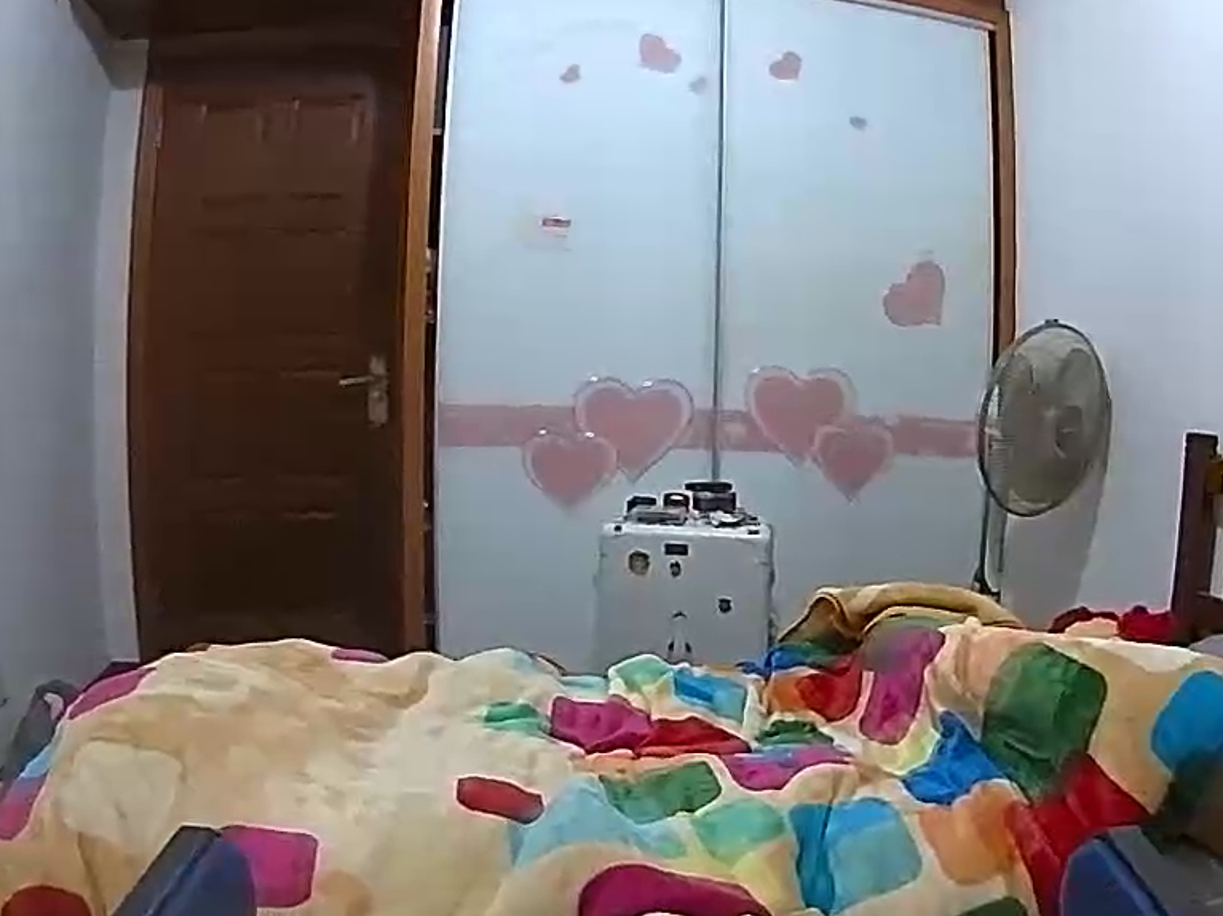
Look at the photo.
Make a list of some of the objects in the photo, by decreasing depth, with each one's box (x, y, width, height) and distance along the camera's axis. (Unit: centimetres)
1. white suitcase: [596, 517, 177, 150], 203.9 cm
2. electric fan: [974, 319, 137, 278], 197.6 cm

